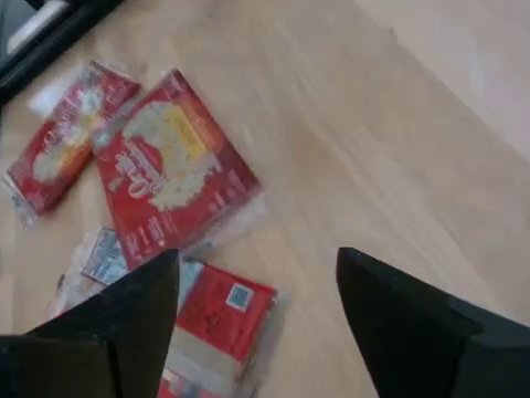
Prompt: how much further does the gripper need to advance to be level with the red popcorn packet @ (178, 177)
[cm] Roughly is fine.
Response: 15

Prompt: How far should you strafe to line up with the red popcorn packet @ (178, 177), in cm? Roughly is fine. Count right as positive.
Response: -4

